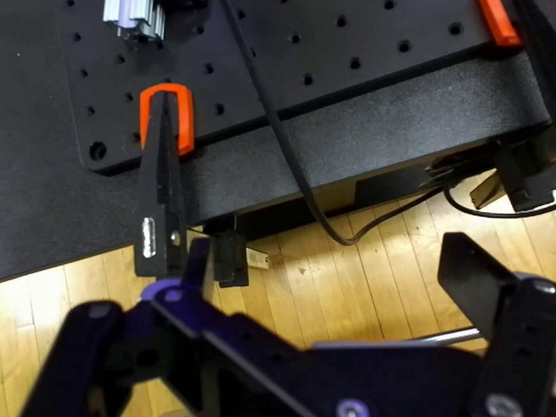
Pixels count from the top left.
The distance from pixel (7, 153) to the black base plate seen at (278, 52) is 18.6 cm.
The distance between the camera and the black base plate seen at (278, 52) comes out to 22.2 cm.
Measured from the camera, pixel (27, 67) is 27.2 cm away.
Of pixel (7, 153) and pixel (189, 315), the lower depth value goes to pixel (189, 315).
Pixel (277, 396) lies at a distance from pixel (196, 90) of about 19.0 cm.
